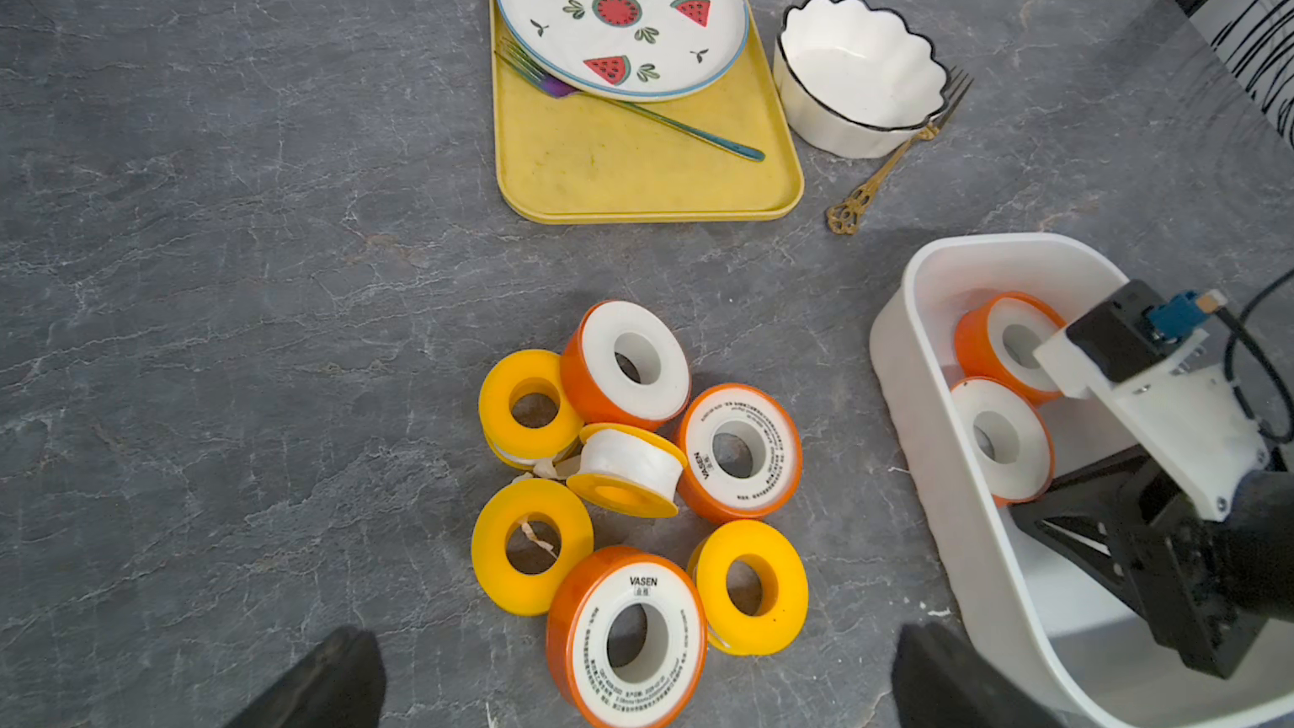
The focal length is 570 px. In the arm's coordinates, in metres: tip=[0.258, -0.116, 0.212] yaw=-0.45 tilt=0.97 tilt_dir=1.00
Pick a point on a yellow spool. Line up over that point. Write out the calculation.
Yellow spool: pixel (531, 500)
Spot straight below the gripper: (568, 649)
Error right in the picture ≈ -0.020 m
Error up in the picture ≈ 0.062 m
Picture right, in the arm's axes = (cos(yaw), sin(yaw)) = (cos(-0.45), sin(-0.45)) = (0.900, -0.435)
Picture up, in the arm's axes = (-sin(yaw), cos(yaw)) = (0.435, 0.900)
Move = error right × picture right + error up × picture up = -0.020 × (0.900, -0.435) + 0.062 × (0.435, 0.900) = (0.009, 0.065) m
Target = tip + move = (0.258, -0.116) + (0.009, 0.065) = (0.267, -0.051) m
Distance to move = √(0.009² + 0.065²) = 0.066 m
Lined up before moving (within 0.02 m)? 0.066 ≥ 0.02, so no
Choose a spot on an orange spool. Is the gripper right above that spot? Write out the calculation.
Orange spool: pixel (626, 699)
Spot straight below the gripper: (568, 649)
Error right in the picture ≈ 0.027 m
Error up in the picture ≈ -0.018 m
Picture right, in the arm's axes = (cos(yaw), sin(yaw)) = (cos(-0.45), sin(-0.45)) = (0.900, -0.435)
Picture up, in the arm's axes = (-sin(yaw), cos(yaw)) = (0.435, 0.900)
Move = error right × picture right + error up × picture up = 0.027 × (0.900, -0.435) + (-0.018) × (0.435, 0.900) = (0.016, -0.028) m
Target = tip + move = (0.258, -0.116) + (0.016, -0.028) = (0.274, -0.144) m
Distance to move = √(0.016² + (-0.028)²) = 0.032 m
Lined up (within 0.02 m)? 0.032 ≥ 0.02, so no
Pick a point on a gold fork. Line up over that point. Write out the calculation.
Gold fork: pixel (845, 211)
Spot straight below the gripper: (568, 649)
Error right in the picture ≈ 0.195 m
Error up in the picture ≈ 0.272 m
Picture right, in the arm's axes = (cos(yaw), sin(yaw)) = (cos(-0.45), sin(-0.45)) = (0.900, -0.435)
Picture up, in the arm's axes = (-sin(yaw), cos(yaw)) = (0.435, 0.900)
Move = error right × picture right + error up × picture up = 0.195 × (0.900, -0.435) + 0.272 × (0.435, 0.900) = (0.294, 0.160) m
Target = tip + move = (0.258, -0.116) + (0.294, 0.160) = (0.552, 0.044) m
Distance to move = √(0.294² + 0.160²) = 0.335 m
Lined up before moving (within 0.02 m)? 0.335 ≥ 0.02, so no
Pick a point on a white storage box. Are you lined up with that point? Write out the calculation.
White storage box: pixel (1199, 707)
Spot straight below the gripper: (568, 649)
Error right in the picture ≈ 0.295 m
Error up in the picture ≈ -0.022 m
Picture right, in the arm's axes = (cos(yaw), sin(yaw)) = (cos(-0.45), sin(-0.45)) = (0.900, -0.435)
Picture up, in the arm's axes = (-sin(yaw), cos(yaw)) = (0.435, 0.900)
Move = error right × picture right + error up × picture up = 0.295 × (0.900, -0.435) + (-0.022) × (0.435, 0.900) = (0.256, -0.148) m
Target = tip + move = (0.258, -0.116) + (0.256, -0.148) = (0.514, -0.264) m
Distance to move = √(0.256² + (-0.148)²) = 0.296 m
Lined up (within 0.02 m)? 0.296 ≥ 0.02, so no
